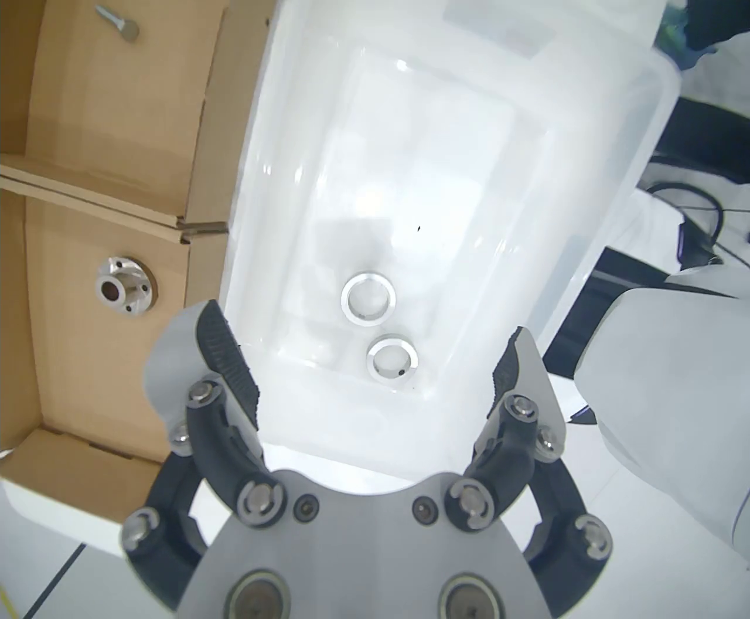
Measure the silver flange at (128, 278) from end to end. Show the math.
Physical span ≈ 4.8 cm
Endpoints: (118, 310), (134, 260)
Span in the image = √((134 - 118)² + (310 - 260)²) = 52 px
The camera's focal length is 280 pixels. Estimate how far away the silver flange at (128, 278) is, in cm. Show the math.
Depth = focal length · physical span / span in the image = 280 · 4.8 / 52 = 25.8 cm
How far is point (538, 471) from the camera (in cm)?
7.5
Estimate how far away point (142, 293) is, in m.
0.252
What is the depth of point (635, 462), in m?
0.250
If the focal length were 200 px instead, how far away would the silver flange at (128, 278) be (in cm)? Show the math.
Depth = focal length · physical span / span in the image = 200 · 4.8 / 52 = 18.5 cm
